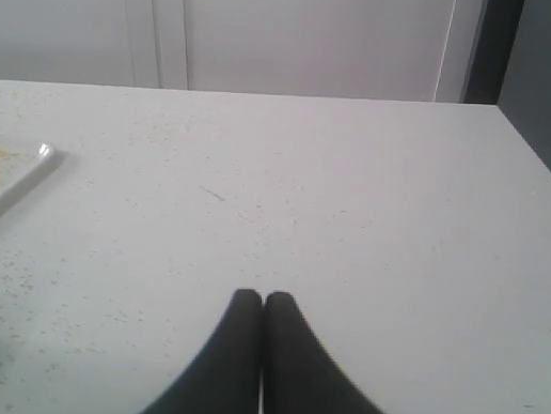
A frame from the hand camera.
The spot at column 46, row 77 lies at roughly 128 cm from the camera.
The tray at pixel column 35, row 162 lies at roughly 54 cm from the camera.
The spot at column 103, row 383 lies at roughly 33 cm from the camera.
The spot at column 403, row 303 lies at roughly 40 cm from the camera.
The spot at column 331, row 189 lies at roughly 53 cm from the camera.
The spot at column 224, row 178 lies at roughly 54 cm from the camera.
